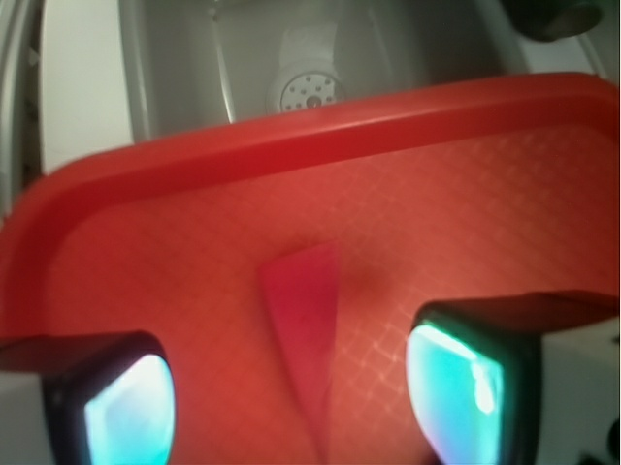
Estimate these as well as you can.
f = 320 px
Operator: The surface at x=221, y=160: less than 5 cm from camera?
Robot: nope
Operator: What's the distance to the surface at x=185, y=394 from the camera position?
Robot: 11.8 cm
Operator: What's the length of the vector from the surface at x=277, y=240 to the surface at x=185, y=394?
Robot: 6.8 cm
